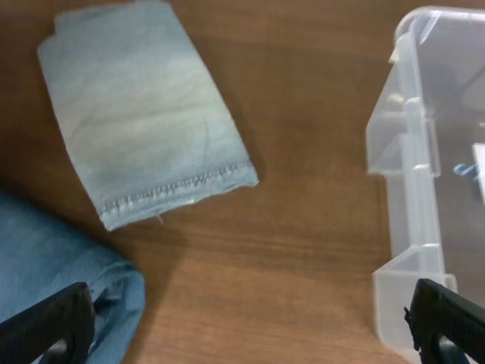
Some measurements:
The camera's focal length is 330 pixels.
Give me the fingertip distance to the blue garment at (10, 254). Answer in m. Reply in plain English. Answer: Something like 0.257 m.
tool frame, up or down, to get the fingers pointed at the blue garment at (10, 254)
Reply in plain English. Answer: The gripper should go down.
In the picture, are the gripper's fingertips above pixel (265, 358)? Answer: Yes.
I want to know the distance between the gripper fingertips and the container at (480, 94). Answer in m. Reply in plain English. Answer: 0.352 m in a straight line.
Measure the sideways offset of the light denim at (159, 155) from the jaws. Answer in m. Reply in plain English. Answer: For the light denim at (159, 155): 0.091 m left.
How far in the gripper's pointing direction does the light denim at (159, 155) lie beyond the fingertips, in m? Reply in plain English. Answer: Estimated 0.220 m.
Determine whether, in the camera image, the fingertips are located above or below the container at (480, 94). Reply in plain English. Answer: In the camera image, the fingertips are below the container at (480, 94).
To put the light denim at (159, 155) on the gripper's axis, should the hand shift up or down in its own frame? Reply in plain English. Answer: Move the gripper down.
